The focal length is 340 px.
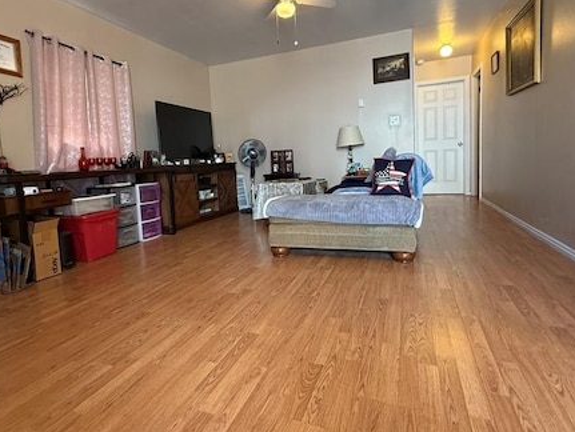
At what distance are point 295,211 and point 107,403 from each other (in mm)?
1940

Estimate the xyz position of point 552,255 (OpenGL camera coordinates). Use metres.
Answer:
(1.98, -0.28, -2.78)

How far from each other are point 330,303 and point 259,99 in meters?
4.35

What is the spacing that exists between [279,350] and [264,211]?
158 centimetres

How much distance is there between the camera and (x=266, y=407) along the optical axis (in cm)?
120

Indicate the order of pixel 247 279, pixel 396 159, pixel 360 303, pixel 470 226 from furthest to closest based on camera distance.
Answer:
pixel 470 226, pixel 396 159, pixel 247 279, pixel 360 303

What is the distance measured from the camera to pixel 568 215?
2686mm

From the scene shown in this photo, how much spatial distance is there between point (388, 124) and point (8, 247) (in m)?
4.69

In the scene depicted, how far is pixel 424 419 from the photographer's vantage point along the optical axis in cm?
115

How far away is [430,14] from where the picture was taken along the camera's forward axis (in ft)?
13.7

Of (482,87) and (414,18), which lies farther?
(482,87)

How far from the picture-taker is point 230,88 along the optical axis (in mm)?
5662

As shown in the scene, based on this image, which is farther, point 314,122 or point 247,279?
point 314,122

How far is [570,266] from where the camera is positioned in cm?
253

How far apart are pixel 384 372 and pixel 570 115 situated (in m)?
2.41

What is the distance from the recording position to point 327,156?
5377 mm

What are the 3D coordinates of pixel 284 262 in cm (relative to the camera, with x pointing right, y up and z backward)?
(-4, -36, -284)

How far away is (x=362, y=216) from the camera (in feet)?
8.93

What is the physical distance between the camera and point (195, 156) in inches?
190

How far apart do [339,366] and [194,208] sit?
3386 mm

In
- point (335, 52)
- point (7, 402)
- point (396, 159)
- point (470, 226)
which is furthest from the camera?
point (335, 52)

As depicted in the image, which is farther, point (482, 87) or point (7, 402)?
point (482, 87)

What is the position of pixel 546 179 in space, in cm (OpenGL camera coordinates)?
(217, 33, -305)
